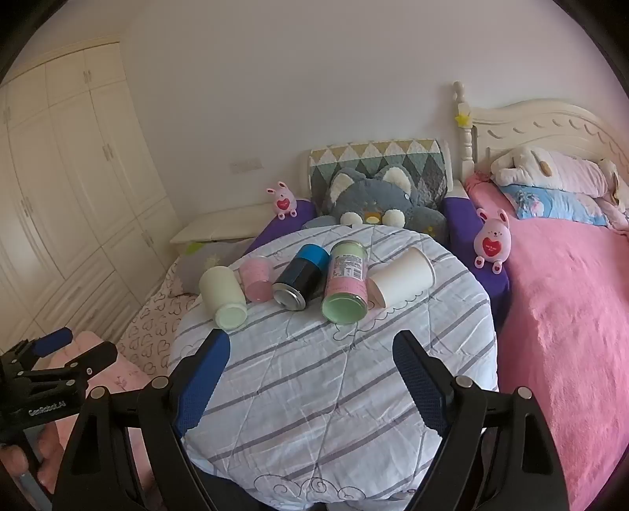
Out of the spot at pixel (465, 298) and the grey plush cat at (373, 199), the one further from the camera is the grey plush cat at (373, 199).
Out of the pale green cup at (222, 295) and the white paper cup at (402, 282), the one further from the camera is the pale green cup.
Out of the striped quilt at (314, 392) and the pink-and-green can at (345, 282), the one further from the camera is the pink-and-green can.
Out of the small pink cup at (255, 278) and the spot at pixel (204, 261), the one further from the camera is the spot at pixel (204, 261).
Out of the spot at pixel (135, 169) and the spot at pixel (475, 228), the one further from the camera is the spot at pixel (135, 169).
Out of the spot at pixel (230, 271) and the spot at pixel (297, 189), the one further from the camera is the spot at pixel (297, 189).
A string stretched from the white paper cup at (402, 282) to the pink-and-green can at (345, 282) would measure 8.4 cm.
From the look of it, the spot at pixel (136, 318) is 123.3 cm from the camera.
